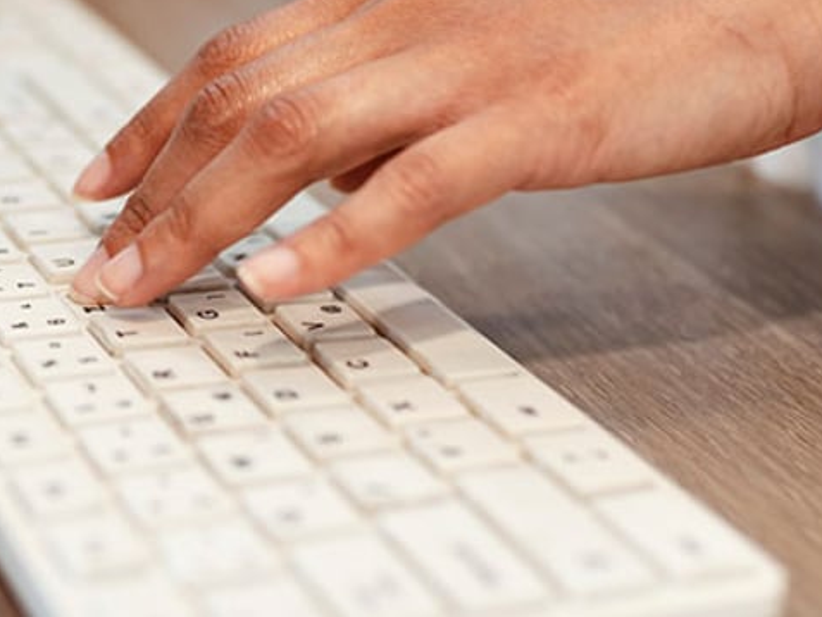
Estimate the camera's range to the keyboard key near x=557, y=529. Approximately 22.8 inches.
Estimate the camera's range to the spot at x=207, y=386. Approximately 25.0 inches.
Estimate the camera's range to the spot at x=448, y=402. Approximately 24.8 inches.
Estimate the camera's range to the spot at x=765, y=102. Approximately 26.6 inches.
